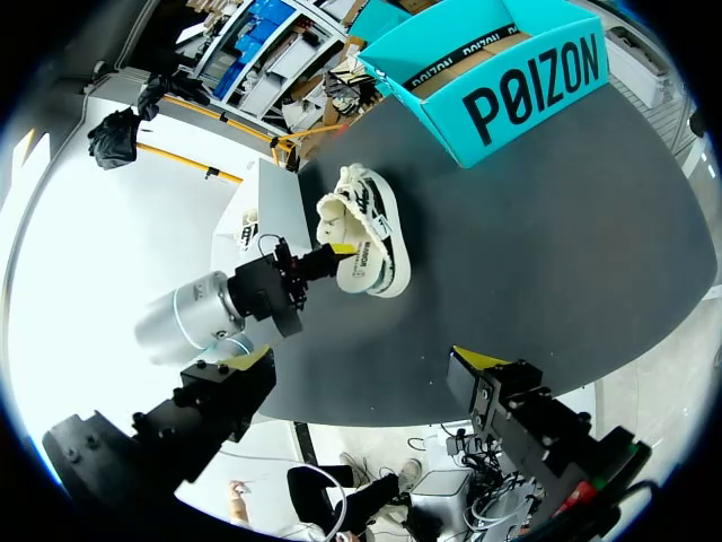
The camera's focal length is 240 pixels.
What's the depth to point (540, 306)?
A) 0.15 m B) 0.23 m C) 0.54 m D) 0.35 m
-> B)
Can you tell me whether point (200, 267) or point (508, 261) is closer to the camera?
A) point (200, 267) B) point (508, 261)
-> B)
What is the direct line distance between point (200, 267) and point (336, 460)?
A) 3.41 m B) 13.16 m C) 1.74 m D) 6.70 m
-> C)
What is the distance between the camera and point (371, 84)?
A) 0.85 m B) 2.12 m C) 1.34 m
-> C)
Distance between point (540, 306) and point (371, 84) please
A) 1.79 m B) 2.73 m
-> A)
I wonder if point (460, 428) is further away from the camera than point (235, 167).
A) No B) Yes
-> A)
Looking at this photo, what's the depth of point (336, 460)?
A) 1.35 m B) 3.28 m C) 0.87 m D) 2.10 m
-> A)
